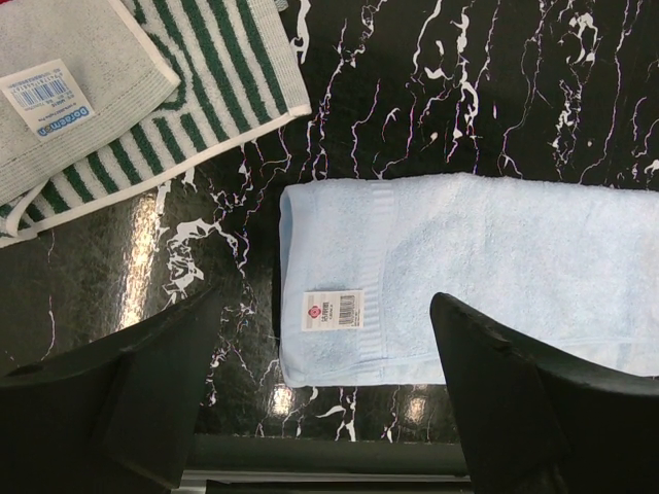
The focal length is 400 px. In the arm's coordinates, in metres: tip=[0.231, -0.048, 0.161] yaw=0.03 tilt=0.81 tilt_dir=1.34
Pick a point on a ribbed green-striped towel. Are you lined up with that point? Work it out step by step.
Ribbed green-striped towel: at (221, 72)
Where the gripper would land if it went straight down: (274, 257)
Offset right in the image ≈ -0.036 m
Offset up in the image ≈ 0.126 m
Image right, in the arm's axes = (cos(yaw), sin(yaw)) = (cos(0.03), sin(0.03)) = (1.000, 0.030)
Image up, in the arm's axes = (-sin(yaw), cos(yaw)) = (-0.030, 1.000)
Move = offset right × image right + offset up × image up = -0.036 × (1.000, 0.030) + 0.126 × (-0.030, 1.000) = (-0.040, 0.125) m
New position = tip + move = (0.231, -0.048) + (-0.040, 0.125) = (0.191, 0.077) m
Distance to move = √((-0.040)² + 0.125²) = 0.131 m
Lined up (within 0.02 m)? 0.131 ≥ 0.02, so no
